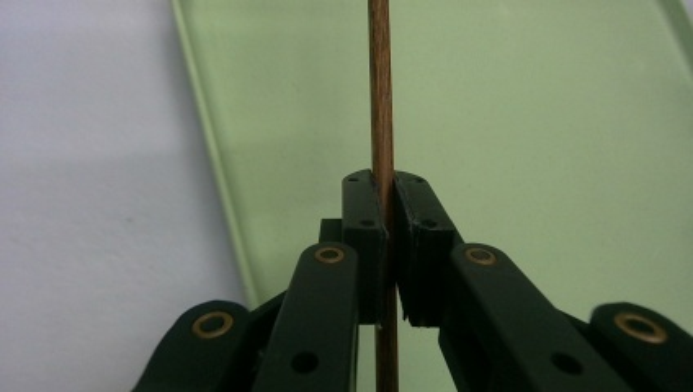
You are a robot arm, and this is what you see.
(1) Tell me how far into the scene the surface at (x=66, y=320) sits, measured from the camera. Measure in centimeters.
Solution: 10.8 centimeters from the camera.
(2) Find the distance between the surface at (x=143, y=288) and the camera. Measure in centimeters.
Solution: 11.7 centimeters or so.
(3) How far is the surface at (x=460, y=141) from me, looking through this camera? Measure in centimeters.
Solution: It's about 17.9 centimeters away.
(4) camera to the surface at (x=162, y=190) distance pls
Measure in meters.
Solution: Somewhere near 0.126 meters.
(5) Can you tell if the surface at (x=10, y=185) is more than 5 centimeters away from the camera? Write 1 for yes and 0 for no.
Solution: 1
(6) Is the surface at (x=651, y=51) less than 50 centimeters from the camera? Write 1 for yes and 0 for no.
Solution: 1
